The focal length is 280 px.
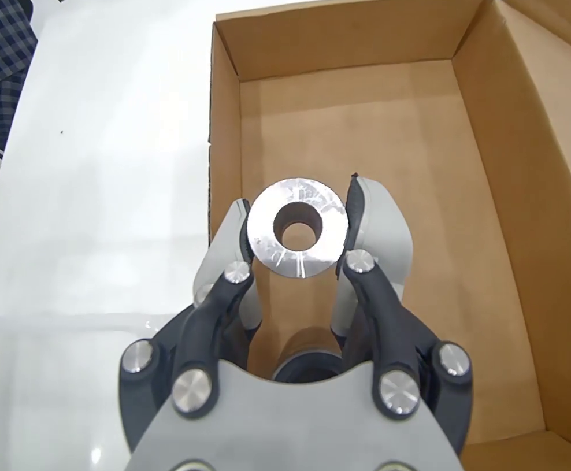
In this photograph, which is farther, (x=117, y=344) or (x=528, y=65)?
(x=117, y=344)

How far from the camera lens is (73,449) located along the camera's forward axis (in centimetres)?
21.8

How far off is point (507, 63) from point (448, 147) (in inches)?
2.80

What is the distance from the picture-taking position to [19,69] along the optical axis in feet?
1.31

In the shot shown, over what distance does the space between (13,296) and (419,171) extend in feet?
1.17

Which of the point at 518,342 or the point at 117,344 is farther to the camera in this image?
the point at 117,344

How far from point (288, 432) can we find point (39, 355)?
270mm

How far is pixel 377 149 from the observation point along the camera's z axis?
0.720 ft

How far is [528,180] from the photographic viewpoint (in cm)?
16.2

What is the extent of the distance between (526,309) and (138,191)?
318mm

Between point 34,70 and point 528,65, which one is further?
point 34,70

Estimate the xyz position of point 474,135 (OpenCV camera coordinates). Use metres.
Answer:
(0.158, -0.082, 0.206)

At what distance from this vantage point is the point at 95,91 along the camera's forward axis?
275 mm

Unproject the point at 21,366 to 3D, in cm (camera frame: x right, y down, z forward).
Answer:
(-21.1, 10.5, 23.4)

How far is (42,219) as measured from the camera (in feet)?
0.84

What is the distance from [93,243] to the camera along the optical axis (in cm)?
24.4

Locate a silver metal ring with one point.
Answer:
[297, 236]

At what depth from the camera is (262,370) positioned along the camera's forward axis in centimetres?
20.5
